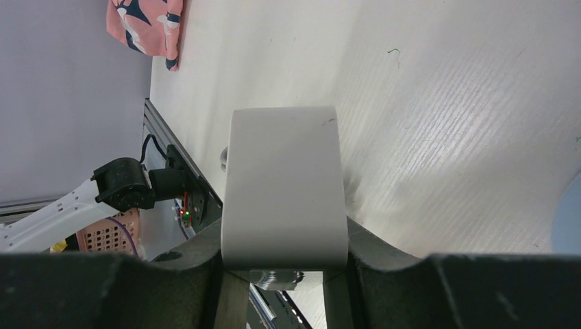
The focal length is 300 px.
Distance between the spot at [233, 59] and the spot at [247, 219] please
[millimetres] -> 392 mm
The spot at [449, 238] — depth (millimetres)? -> 218 mm
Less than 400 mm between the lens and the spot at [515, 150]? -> Yes
